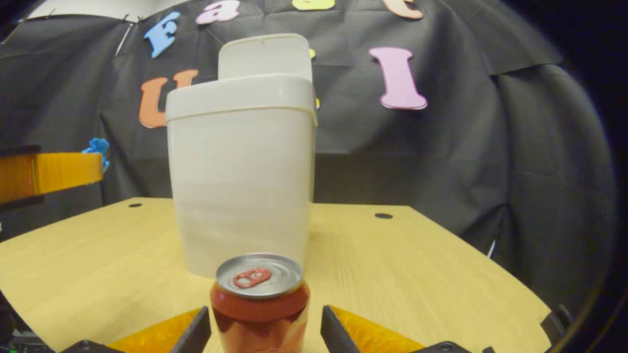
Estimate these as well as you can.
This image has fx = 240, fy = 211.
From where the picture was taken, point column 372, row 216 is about 64.5 cm away.
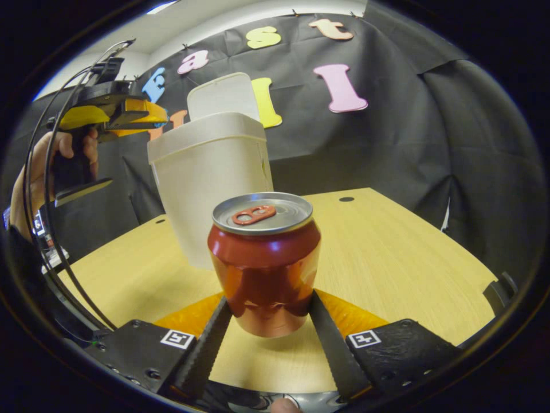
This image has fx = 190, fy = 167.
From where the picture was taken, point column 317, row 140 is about 68.9 cm away.
